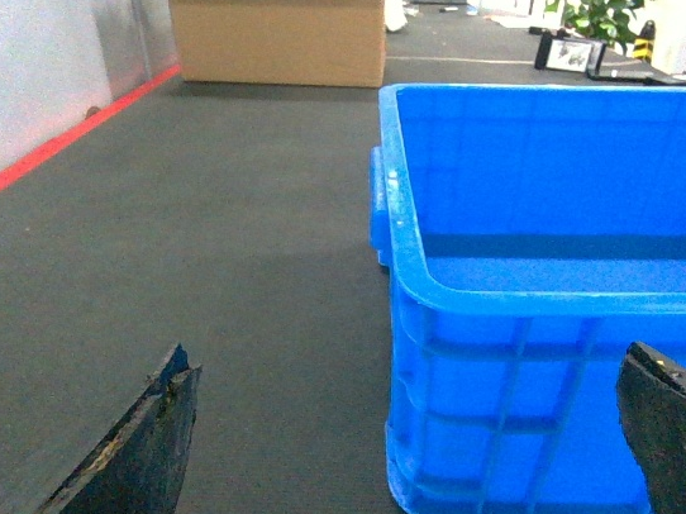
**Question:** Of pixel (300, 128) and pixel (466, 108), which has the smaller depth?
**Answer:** pixel (466, 108)

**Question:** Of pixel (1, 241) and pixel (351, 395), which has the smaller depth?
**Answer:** pixel (351, 395)

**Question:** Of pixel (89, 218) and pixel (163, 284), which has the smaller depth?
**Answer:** pixel (163, 284)

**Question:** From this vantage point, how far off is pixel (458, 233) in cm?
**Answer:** 54.1

